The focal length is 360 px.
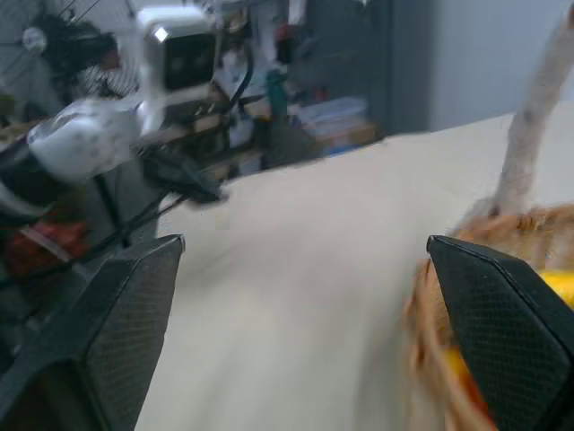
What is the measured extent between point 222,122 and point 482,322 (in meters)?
0.267

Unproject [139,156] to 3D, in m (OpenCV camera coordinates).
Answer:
(-0.116, -0.047, 0.287)

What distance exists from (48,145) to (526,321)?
0.322 meters

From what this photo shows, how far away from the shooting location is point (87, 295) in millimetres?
64

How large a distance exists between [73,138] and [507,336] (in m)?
0.303

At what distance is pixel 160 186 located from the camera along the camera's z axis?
287 millimetres

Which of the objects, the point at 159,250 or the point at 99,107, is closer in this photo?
the point at 159,250

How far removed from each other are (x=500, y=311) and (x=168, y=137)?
0.848 ft

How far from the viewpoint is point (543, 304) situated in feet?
0.207

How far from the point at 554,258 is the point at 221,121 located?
26.4 cm

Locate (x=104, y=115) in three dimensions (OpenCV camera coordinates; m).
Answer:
(-0.139, -0.078, 0.276)

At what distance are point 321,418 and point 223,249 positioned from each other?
0.721 ft

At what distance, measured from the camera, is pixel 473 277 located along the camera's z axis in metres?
0.080

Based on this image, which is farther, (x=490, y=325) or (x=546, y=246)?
(x=546, y=246)

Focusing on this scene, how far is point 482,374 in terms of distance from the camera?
7.6 centimetres

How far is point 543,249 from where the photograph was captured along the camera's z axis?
0.228 meters

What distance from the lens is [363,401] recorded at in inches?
8.80

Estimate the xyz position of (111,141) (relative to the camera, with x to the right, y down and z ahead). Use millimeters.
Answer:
(-135, -58, 280)

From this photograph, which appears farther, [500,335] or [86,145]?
[86,145]

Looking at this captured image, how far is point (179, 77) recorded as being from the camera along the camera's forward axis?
239 mm

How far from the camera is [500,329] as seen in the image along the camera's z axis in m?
0.070
